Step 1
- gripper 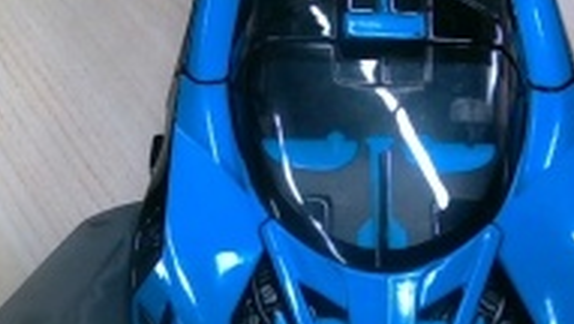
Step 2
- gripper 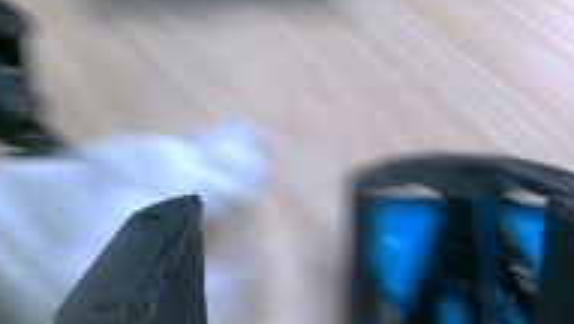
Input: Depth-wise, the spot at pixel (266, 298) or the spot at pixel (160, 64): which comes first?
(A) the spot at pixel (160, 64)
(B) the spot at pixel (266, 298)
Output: (B) the spot at pixel (266, 298)
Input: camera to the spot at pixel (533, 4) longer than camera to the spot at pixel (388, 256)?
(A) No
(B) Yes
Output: (B) Yes
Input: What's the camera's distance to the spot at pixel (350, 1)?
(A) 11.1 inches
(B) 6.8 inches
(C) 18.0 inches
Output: (A) 11.1 inches
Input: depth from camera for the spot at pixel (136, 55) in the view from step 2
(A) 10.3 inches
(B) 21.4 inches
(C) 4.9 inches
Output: (A) 10.3 inches
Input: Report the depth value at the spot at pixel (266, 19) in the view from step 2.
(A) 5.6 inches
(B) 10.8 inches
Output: (B) 10.8 inches
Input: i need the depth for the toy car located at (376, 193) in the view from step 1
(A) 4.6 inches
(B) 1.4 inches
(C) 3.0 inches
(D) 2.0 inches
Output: (C) 3.0 inches
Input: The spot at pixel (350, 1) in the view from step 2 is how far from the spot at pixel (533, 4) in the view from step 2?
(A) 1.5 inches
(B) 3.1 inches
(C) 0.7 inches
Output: (B) 3.1 inches
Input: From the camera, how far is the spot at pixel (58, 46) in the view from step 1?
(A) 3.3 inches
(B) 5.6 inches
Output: (B) 5.6 inches
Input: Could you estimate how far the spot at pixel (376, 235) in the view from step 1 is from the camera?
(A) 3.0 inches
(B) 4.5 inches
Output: (A) 3.0 inches
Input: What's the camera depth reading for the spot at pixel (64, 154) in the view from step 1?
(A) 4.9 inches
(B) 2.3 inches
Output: (A) 4.9 inches
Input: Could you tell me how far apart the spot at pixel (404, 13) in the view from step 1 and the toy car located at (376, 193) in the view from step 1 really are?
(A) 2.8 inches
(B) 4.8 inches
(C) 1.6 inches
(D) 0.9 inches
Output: (D) 0.9 inches
